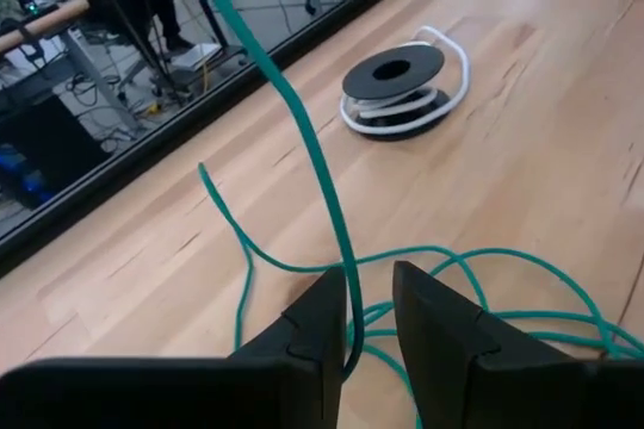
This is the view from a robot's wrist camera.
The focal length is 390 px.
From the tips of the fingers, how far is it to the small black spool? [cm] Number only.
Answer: 19.7
